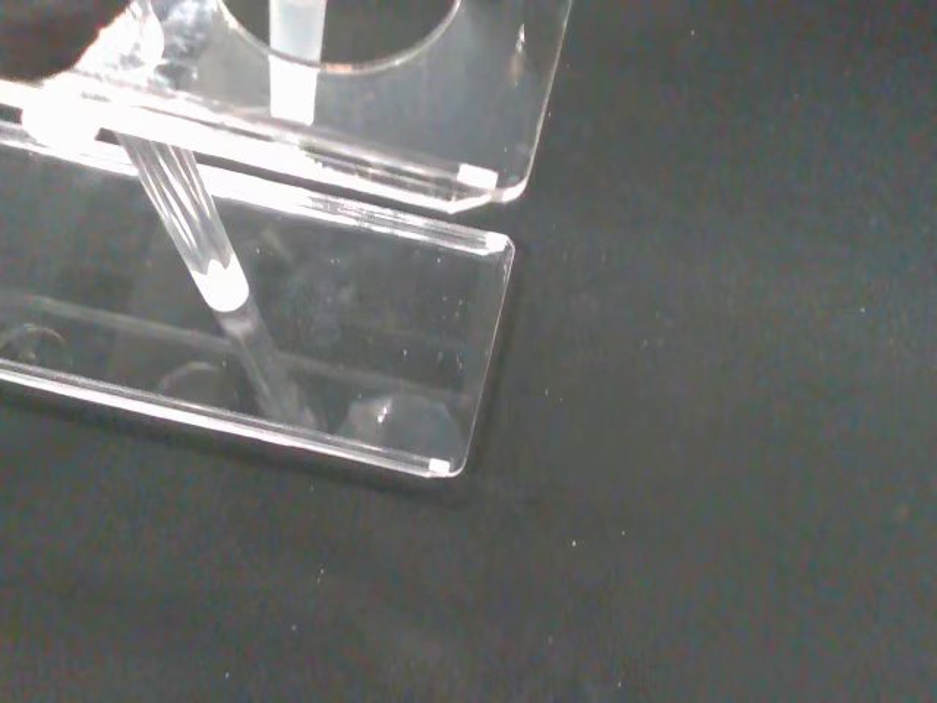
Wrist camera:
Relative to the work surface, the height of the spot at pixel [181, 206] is 7.2cm.
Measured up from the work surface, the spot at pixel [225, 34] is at 17.6cm.
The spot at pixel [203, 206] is 6.6cm above the work surface.
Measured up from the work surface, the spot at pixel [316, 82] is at 17.6cm.
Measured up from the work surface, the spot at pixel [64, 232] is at 0.0cm.
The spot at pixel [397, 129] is 17.6cm above the work surface.
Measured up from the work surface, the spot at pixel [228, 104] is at 17.4cm.
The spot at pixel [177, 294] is 0.0cm above the work surface.
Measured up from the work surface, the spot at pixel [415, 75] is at 17.7cm.
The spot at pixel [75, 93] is 17.1cm above the work surface.
